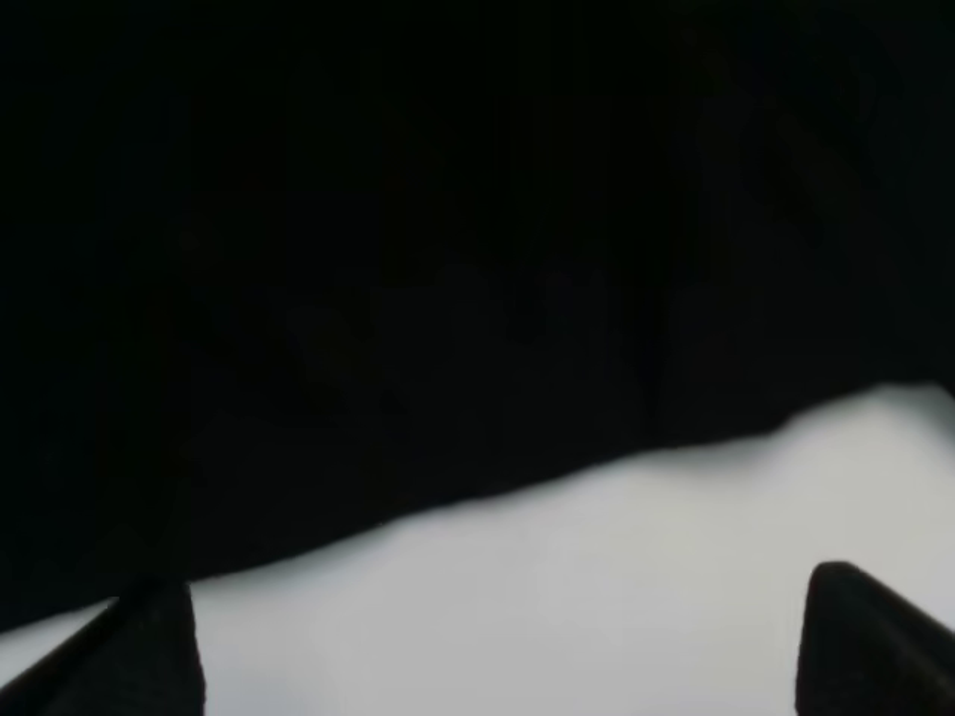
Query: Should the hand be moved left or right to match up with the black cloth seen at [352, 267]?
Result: left
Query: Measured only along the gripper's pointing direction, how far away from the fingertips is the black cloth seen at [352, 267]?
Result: 60 mm
